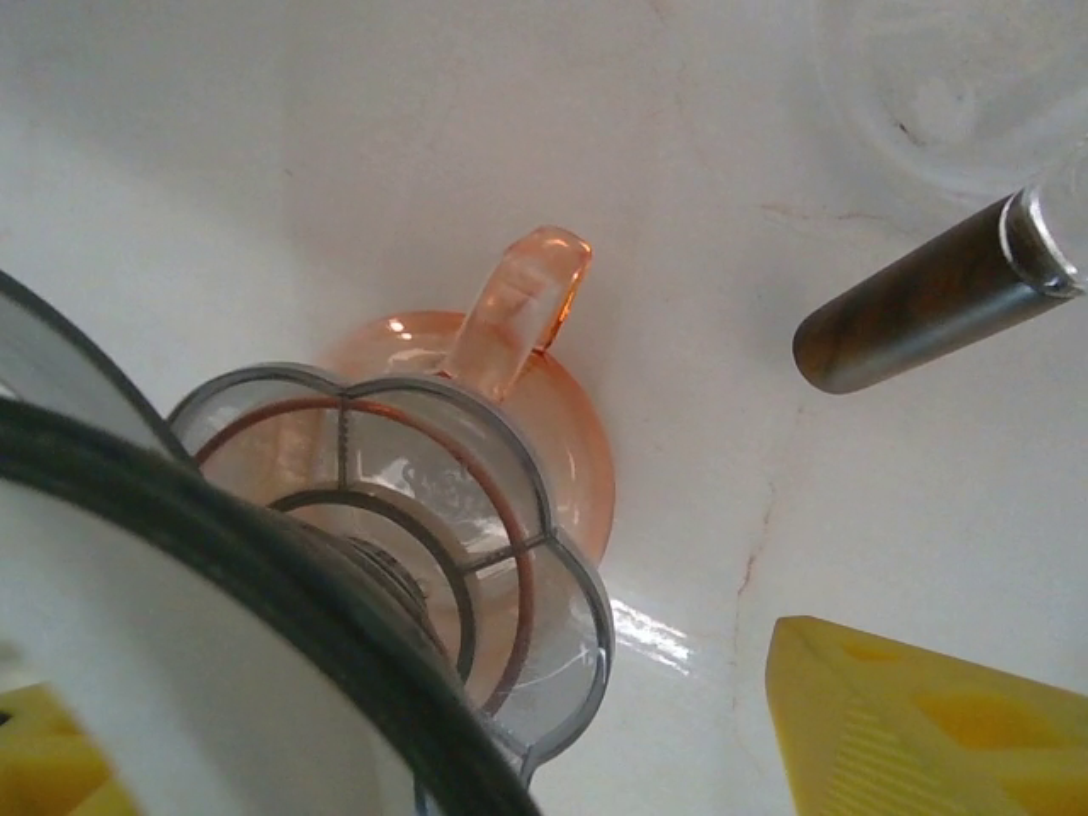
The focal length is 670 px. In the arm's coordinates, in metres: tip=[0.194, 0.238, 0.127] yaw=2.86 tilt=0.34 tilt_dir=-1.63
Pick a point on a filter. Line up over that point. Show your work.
Filter: pixel (138, 646)
Spot straight below the gripper: (561, 574)
Error right in the image ≈ -0.022 m
Error up in the image ≈ 0.025 m (measured parallel to the ground, though from here the point appears below the landing spot)
Image right, in the arm's axes = (cos(yaw), sin(yaw)) = (cos(2.86), sin(2.86)) = (-0.961, 0.278)
Image up, in the arm's axes = (-sin(yaw), cos(yaw)) = (-0.278, -0.961)
Move = error right × image right + error up × image up = -0.022 × (-0.961, 0.278) + 0.025 × (-0.278, -0.961) = (0.014, -0.030) m
New position = tip + move = (0.194, 0.238) + (0.014, -0.030) = (0.208, 0.208) m
Length of the move = √(0.014² + (-0.030)²) = 0.033 m
Lined up before the move (within 0.02 m)? 0.033 ≥ 0.02, so no
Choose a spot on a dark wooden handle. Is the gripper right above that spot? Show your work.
Dark wooden handle: pixel (918, 305)
Spot straight below the gripper: (561, 574)
Error right in the image ≈ 0.067 m
Error up in the image ≈ 0.049 m
Image right, in the arm's axes = (cos(yaw), sin(yaw)) = (cos(2.86), sin(2.86)) = (-0.961, 0.278)
Image up, in the arm's axes = (-sin(yaw), cos(yaw)) = (-0.278, -0.961)
Move = error right × image right + error up × image up = 0.067 × (-0.961, 0.278) + 0.049 × (-0.278, -0.961) = (-0.078, -0.028) m
New position = tip + move = (0.194, 0.238) + (-0.078, -0.028) = (0.116, 0.210) m
Length of the move = √((-0.078)² + (-0.028)²) = 0.083 m
Lined up (within 0.02 m)? 0.083 ≥ 0.02, so no
